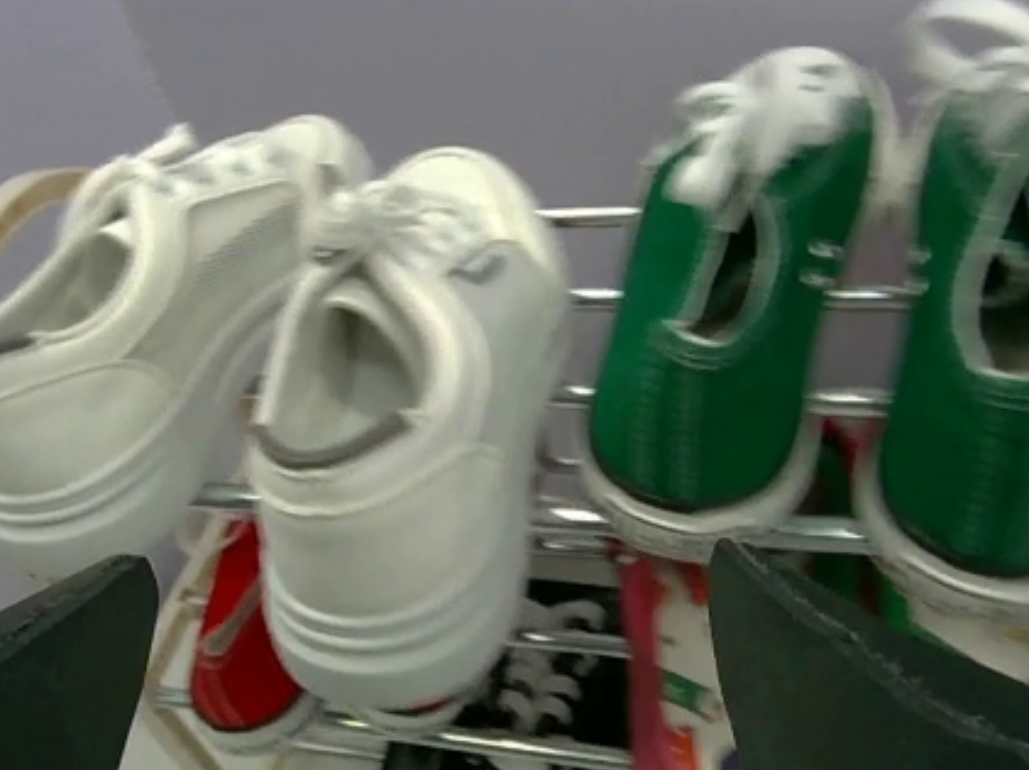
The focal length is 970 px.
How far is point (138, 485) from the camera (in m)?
0.31
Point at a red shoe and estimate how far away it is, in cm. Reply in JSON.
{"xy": [252, 707], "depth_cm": 41.3}
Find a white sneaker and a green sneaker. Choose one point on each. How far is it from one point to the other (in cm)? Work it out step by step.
White sneaker: at (421, 341), depth ≈ 27.2 cm
Green sneaker: at (705, 436), depth ≈ 24.1 cm
Difference across the image ≈ 7.7 cm
Depth difference = 27.2 - 24.1 = 3.1 cm
Total distance = sqrt(difference across the image^2 + depth difference^2) = sqrt(7.7^2 + 3.1^2) = 8.3 cm
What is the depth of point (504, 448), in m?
0.28
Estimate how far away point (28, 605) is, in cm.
11.8
